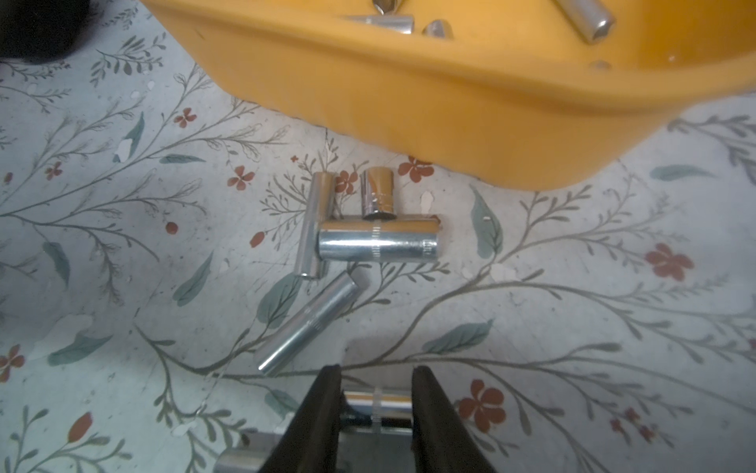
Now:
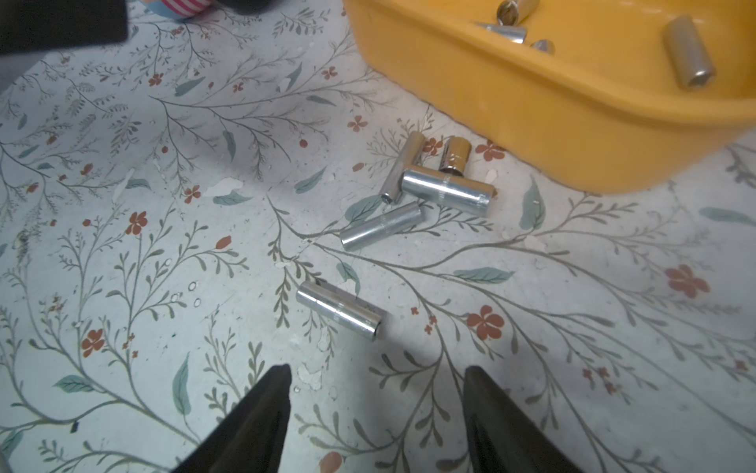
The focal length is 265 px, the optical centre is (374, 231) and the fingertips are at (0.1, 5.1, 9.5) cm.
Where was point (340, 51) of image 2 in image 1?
[193, 85]
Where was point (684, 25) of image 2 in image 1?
out of view
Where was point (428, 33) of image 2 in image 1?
[284, 44]
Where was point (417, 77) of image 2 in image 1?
[297, 102]
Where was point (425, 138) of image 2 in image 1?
[333, 176]
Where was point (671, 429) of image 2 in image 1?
[724, 458]
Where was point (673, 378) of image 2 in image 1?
[702, 389]
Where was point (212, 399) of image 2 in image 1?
out of view
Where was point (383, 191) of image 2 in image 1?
[299, 267]
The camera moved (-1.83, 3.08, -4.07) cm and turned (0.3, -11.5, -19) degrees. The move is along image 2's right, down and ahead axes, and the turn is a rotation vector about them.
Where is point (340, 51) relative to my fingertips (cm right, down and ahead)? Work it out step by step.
Same point in image 1: (193, 85)
Lens distortion: small, but non-square pixels can throw off triangulation
Depth ≈ 23.1 cm
Right of the camera ≈ -2.9 cm
Down from the camera ≈ -14.6 cm
From the fingertips = (right, down, depth) − fingertips = (-2.9, -14.6, 23.1) − (0.1, 5.1, 9.5) = (-3.0, -19.7, 13.6) cm
Between the fingers? no
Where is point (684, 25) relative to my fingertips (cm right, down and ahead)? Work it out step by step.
Same point in image 1: out of view, so can't triangulate
Depth ≈ 15.7 cm
Right of the camera ≈ 18.6 cm
Down from the camera ≈ -11.4 cm
From the fingertips = (right, down, depth) − fingertips = (18.6, -11.4, 15.7) − (0.1, 5.1, 9.5) = (18.5, -16.5, 6.2) cm
Between the fingers? no
